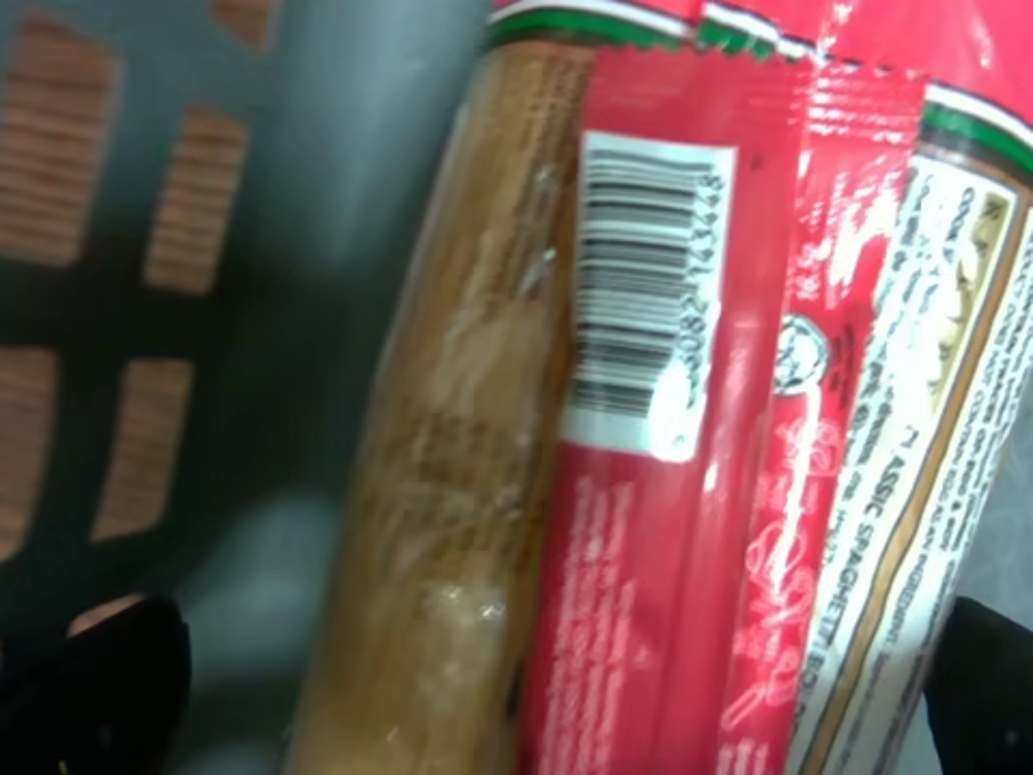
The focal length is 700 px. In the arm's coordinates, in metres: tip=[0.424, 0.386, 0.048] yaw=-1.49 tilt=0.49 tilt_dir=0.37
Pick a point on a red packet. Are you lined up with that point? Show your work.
Red packet: pixel (694, 115)
Going straight down, the gripper lands at: (538, 637)
Error right in the picture ≈ 0.019 m
Error up in the picture ≈ 0.059 m
Picture right, in the arm's axes = (cos(yaw), sin(yaw)) = (cos(-1.49), sin(-1.49)) = (0.081, -0.997)
Picture up, in the arm's axes = (-sin(yaw), cos(yaw)) = (0.997, 0.081)
Move = error right × picture right + error up × picture up = 0.019 × (0.081, -0.997) + 0.059 × (0.997, 0.081) = (0.060, -0.014) m
New position = tip + move = (0.424, 0.386) + (0.060, -0.014) = (0.484, 0.372) m
Length of the move = √(0.060² + (-0.014)²) = 0.062 m
Lined up (within 0.02 m)? 0.062 ≥ 0.02, so no
